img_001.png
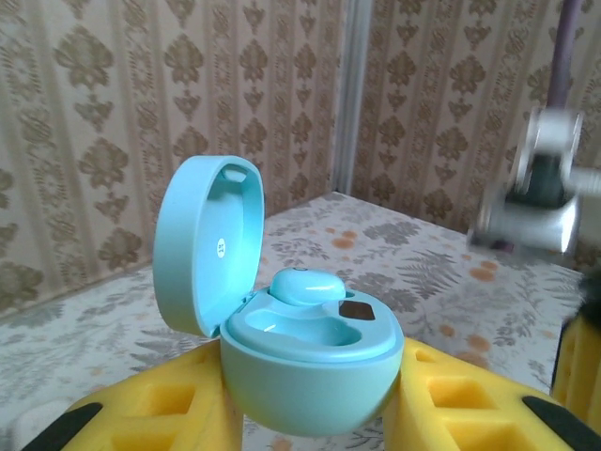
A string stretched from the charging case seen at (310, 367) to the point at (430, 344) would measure 0.435 metres.
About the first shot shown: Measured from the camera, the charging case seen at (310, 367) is 0.061 metres away.
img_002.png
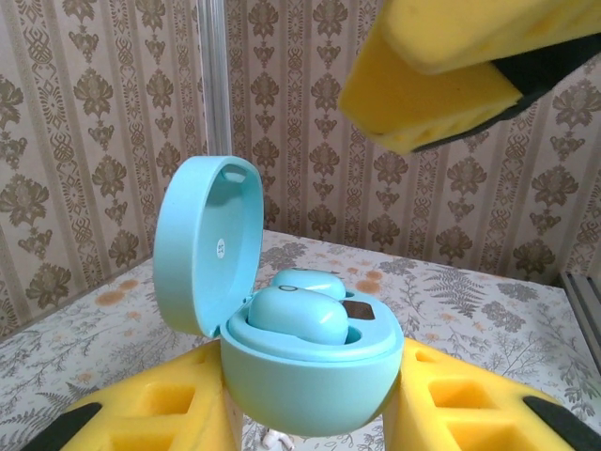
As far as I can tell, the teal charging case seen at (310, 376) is 0.061 metres from the camera.
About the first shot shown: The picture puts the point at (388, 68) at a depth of 0.803 metres.
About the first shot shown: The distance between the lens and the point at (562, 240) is 0.155 metres.
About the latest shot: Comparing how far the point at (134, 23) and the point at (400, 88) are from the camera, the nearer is the point at (400, 88).
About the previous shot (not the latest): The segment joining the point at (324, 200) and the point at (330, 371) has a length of 0.805 metres.
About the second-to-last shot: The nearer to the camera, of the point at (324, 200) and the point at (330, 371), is the point at (330, 371).
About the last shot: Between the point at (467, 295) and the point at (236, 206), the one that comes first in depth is the point at (236, 206).
